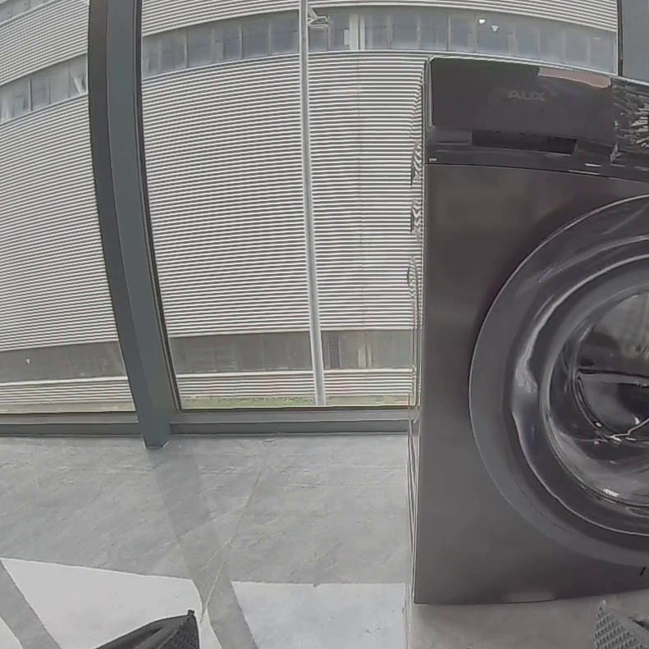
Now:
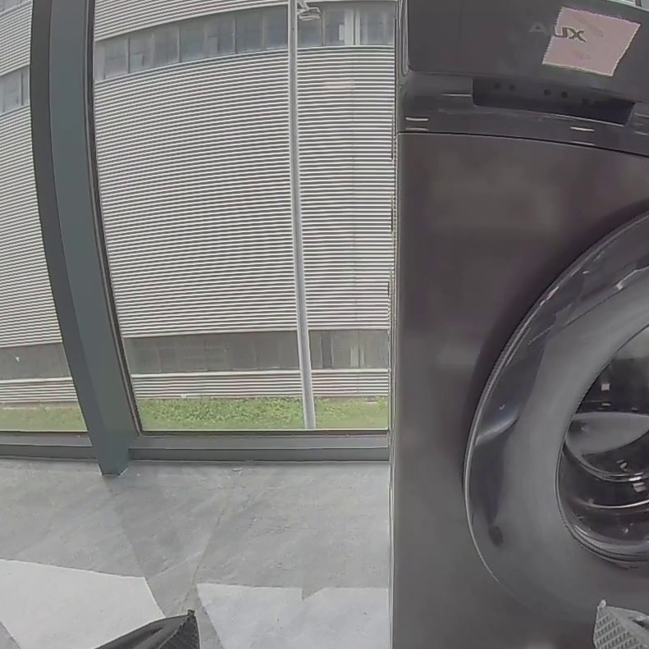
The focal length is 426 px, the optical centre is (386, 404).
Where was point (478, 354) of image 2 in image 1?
[477, 308]
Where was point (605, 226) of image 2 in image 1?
[560, 222]
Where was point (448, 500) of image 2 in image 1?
[458, 417]
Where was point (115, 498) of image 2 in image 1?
[157, 466]
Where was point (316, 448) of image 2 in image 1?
[339, 420]
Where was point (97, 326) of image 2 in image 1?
[145, 312]
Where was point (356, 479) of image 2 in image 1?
[375, 446]
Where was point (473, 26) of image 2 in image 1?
[472, 95]
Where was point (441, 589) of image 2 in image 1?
[454, 495]
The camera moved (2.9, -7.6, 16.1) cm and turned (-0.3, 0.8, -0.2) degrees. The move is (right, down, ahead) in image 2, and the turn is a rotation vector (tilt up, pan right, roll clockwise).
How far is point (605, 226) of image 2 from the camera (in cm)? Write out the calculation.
In image 1: (560, 222)
Lens distortion: too large to triangulate
Estimated depth: about 28.6 cm
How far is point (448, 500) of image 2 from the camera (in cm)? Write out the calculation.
In image 1: (458, 417)
Lens distortion: small
Without the rotation = (458, 417) rotated by (0.3, -0.8, 0.2) degrees = (452, 415)
Parallax in y = 415 - 500 = -85 px
Pixels from centre = 415 - 404 = 11 px
Depth = (focal length * move down - pixels from centre * move ahead) / parallax = (426 * (-7.6) - 11 * 16.1) / (-85) = (-3237.6 - 177.1) / (-85) = -3414.7 / (-85) = 40.2 cm
